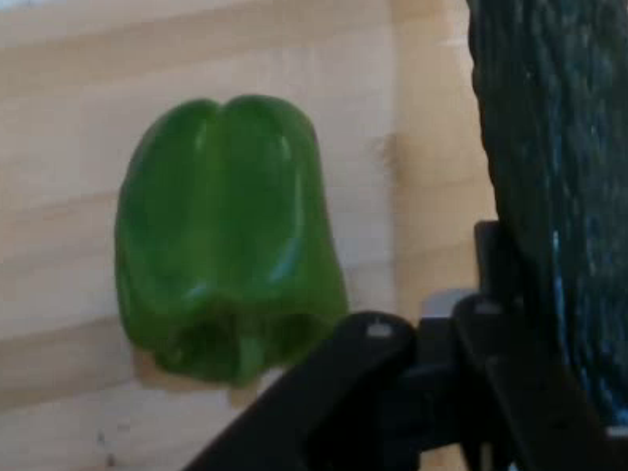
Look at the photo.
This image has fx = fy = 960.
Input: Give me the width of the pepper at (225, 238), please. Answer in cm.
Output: 6.3 cm
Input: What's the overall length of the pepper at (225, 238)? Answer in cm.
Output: 9.0 cm
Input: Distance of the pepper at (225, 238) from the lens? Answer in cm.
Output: 28.0 cm
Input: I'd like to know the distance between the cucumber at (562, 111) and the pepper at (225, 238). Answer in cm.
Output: 15.0 cm
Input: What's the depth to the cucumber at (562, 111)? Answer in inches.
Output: 6.2 in
